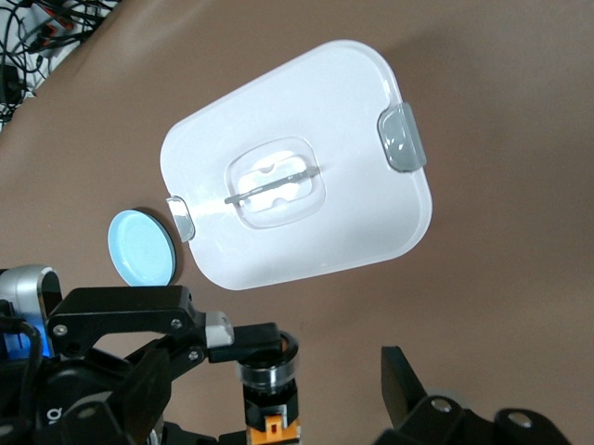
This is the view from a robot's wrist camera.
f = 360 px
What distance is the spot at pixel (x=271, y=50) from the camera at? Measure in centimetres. 54.7 centimetres.
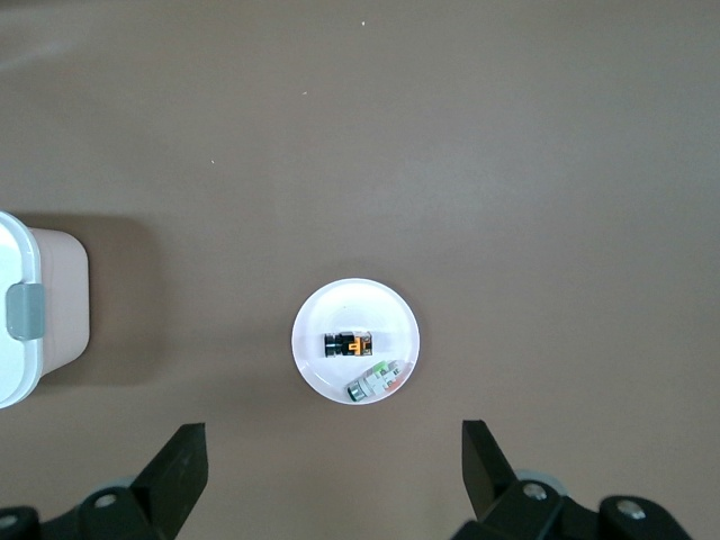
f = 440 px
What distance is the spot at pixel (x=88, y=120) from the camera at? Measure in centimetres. 64.1 centimetres.
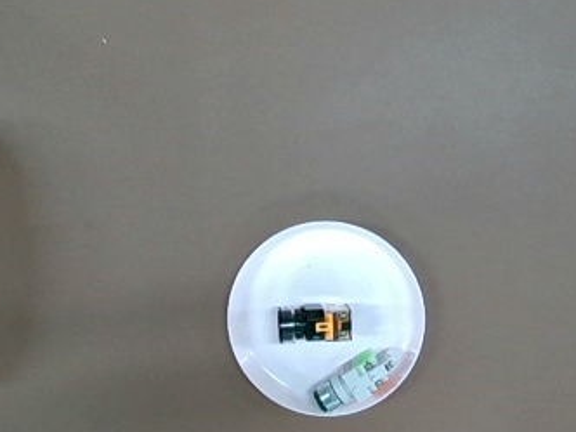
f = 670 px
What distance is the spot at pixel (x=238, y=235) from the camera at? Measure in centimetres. 64.7 centimetres.
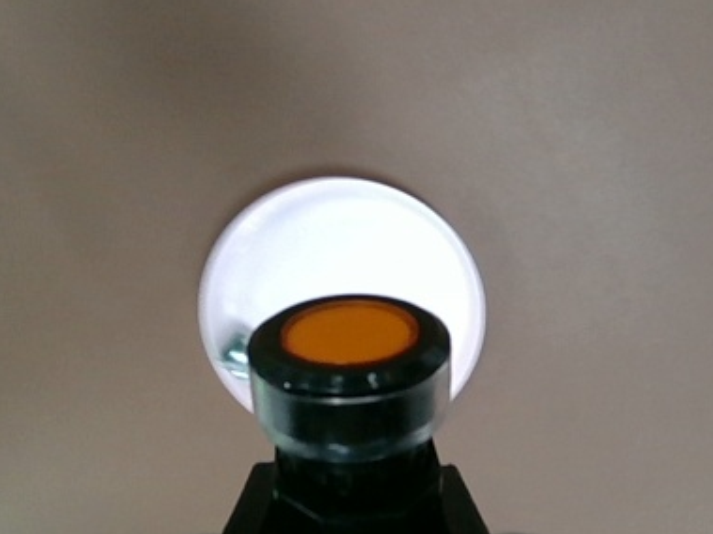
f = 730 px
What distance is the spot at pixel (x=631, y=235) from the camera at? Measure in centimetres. 47.5 centimetres.
